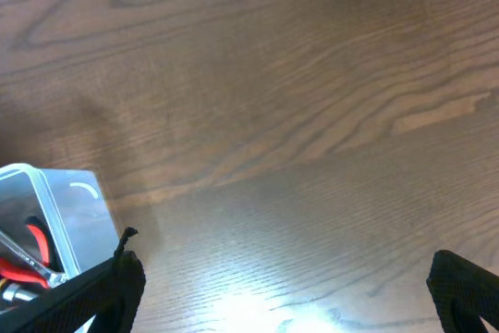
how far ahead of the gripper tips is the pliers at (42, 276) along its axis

Estimated 8.0 inches.

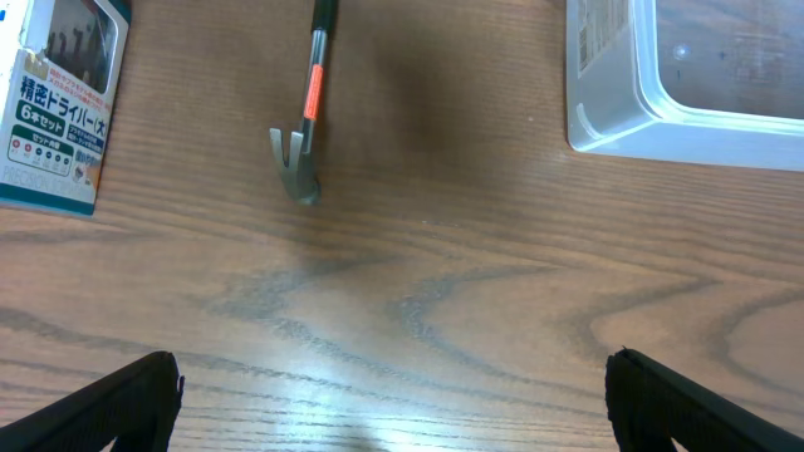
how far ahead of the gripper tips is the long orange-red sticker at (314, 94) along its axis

Estimated 6.9 inches.

